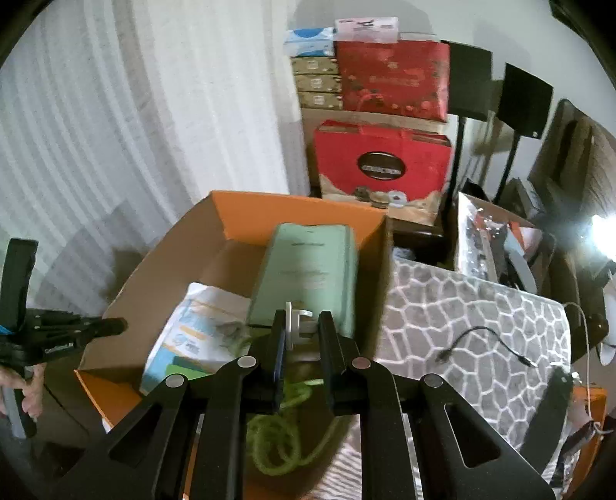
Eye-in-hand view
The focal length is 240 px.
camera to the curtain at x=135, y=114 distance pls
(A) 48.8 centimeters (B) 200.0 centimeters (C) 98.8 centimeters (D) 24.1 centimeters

(D)

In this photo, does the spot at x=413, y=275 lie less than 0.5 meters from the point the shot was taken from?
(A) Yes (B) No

(A)

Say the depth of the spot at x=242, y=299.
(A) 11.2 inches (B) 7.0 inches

(A)

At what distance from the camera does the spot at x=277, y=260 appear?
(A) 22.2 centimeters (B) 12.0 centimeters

(A)

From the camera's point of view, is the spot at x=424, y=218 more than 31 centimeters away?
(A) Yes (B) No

(A)

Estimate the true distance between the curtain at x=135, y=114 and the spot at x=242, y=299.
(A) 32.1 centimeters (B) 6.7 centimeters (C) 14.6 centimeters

(A)

